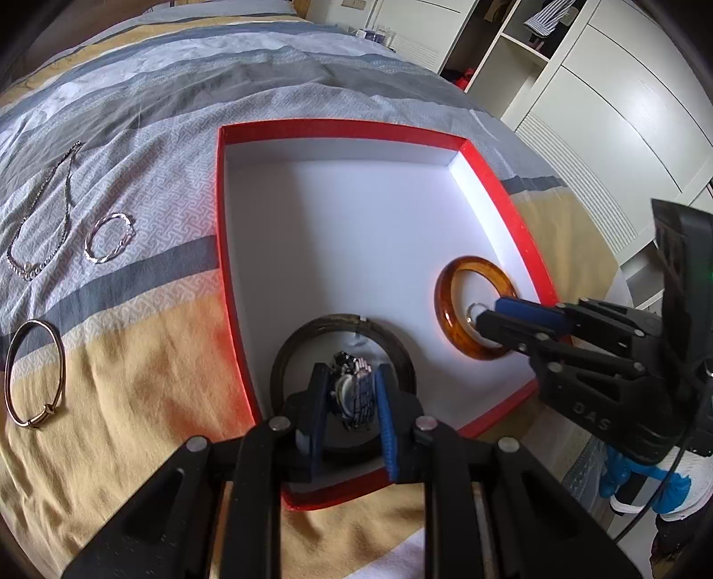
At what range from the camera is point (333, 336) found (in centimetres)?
14.1

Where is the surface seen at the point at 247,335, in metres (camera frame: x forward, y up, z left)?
(0.122, -0.017, 0.050)

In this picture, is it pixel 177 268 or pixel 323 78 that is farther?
pixel 323 78

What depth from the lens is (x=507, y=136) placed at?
0.380m

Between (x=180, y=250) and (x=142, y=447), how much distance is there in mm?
107

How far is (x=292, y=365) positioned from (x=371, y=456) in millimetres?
60

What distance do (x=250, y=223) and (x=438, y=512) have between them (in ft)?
0.530

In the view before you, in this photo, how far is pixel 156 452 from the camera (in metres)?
0.081

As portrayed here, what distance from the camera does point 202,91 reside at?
8.22 inches

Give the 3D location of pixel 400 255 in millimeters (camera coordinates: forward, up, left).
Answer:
(177, 29, -31)

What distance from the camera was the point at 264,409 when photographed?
0.372ft

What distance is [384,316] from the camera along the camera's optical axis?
15.5 centimetres

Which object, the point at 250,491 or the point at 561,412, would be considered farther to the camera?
the point at 561,412

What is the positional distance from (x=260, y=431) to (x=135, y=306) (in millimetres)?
102

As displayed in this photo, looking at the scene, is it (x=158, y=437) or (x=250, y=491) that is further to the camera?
(x=158, y=437)

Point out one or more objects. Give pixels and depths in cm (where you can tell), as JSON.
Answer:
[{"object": "dark bangle", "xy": [290, 351]}, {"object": "silver chain necklace", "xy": [53, 209]}, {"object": "small metal watch", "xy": [354, 398], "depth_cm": 11.8}, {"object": "thin gold bangle", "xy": [33, 374]}, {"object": "twisted silver bracelet", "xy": [109, 238]}]

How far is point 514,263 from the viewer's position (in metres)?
0.194

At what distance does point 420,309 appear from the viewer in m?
0.165
